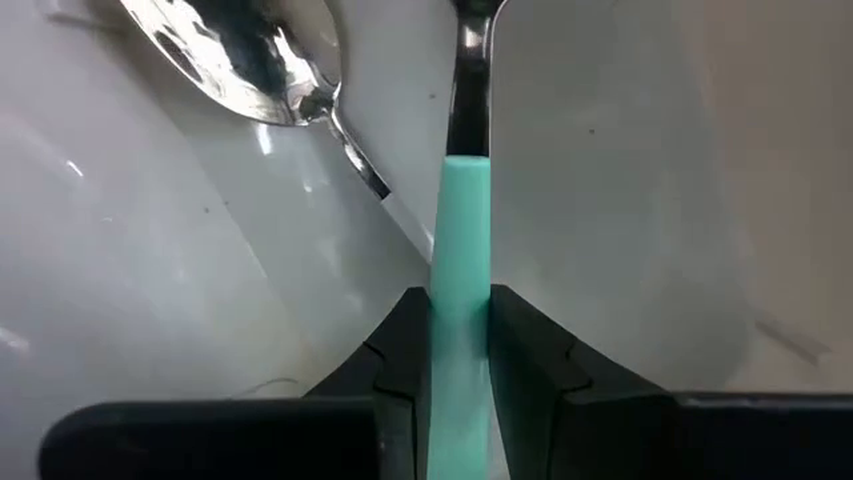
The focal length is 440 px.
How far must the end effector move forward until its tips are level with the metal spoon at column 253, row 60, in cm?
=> 0.6 centimetres.
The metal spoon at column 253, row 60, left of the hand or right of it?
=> Left.
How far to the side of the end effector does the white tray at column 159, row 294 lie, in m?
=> Left 0.083 metres.
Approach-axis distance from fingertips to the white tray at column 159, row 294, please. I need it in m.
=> 0.009 metres.
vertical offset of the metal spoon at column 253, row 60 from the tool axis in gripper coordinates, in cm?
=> Up 5.9 centimetres.
